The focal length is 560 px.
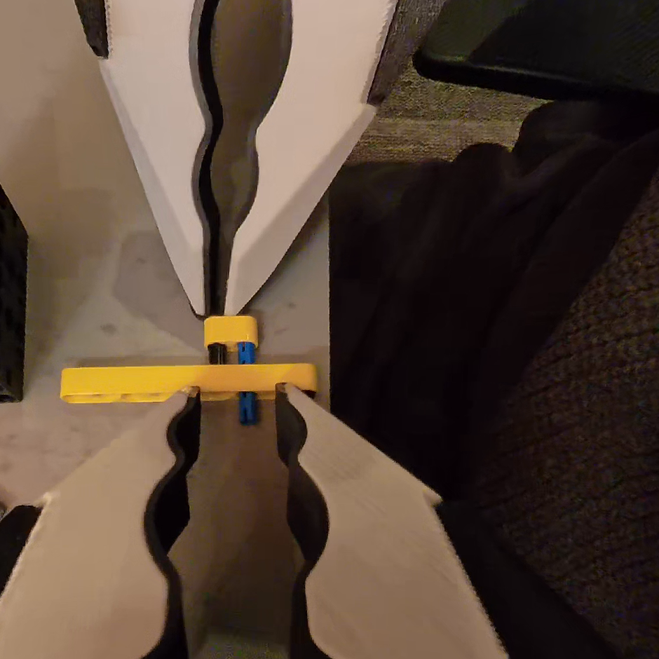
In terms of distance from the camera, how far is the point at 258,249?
0.497 ft

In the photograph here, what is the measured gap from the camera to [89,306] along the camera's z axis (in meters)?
0.164

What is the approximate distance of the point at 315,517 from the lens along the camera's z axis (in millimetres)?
96

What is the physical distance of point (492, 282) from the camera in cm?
29.3

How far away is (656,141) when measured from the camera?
0.286m

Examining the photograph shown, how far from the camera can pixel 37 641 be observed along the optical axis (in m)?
0.060

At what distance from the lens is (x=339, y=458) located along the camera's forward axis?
0.105m

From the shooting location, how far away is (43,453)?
142 millimetres

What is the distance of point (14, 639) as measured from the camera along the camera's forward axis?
59mm
